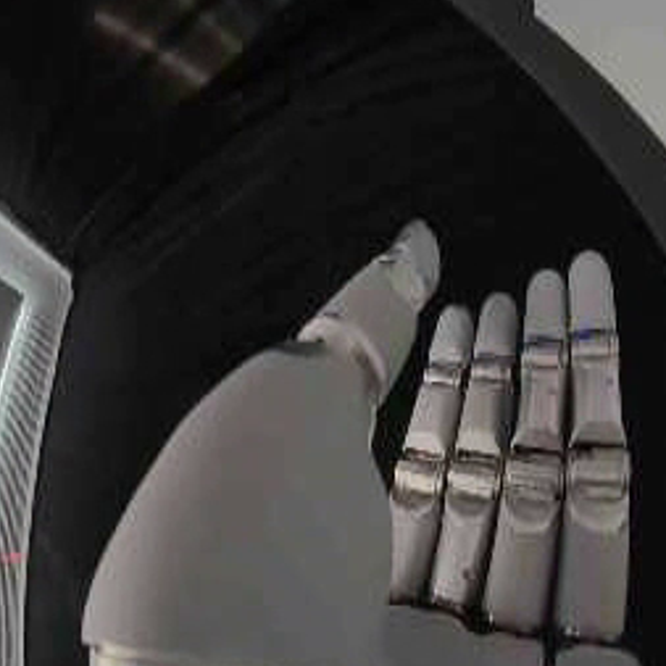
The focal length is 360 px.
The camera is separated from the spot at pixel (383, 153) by 853 mm.
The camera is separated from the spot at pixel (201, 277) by 973 mm.
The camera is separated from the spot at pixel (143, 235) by 1251 mm.
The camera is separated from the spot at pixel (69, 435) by 1033 mm.
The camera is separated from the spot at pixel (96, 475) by 890 mm.
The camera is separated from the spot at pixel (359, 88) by 1005 mm.
